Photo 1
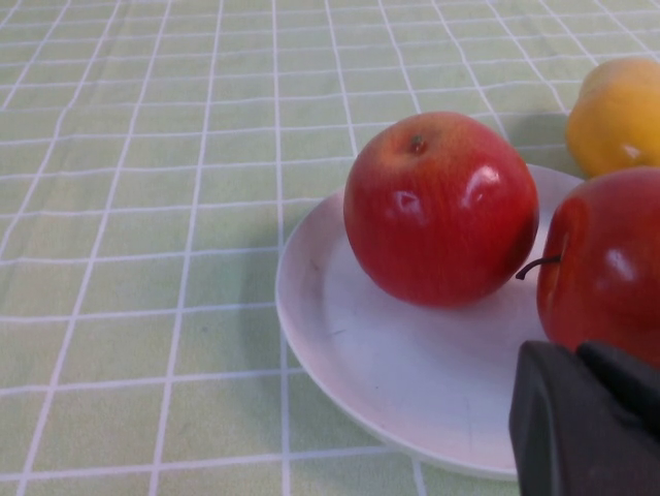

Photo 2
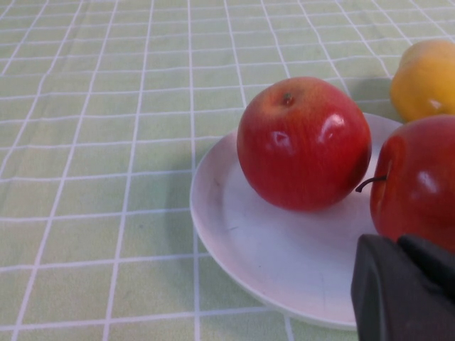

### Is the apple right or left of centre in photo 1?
right

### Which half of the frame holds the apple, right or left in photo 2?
right

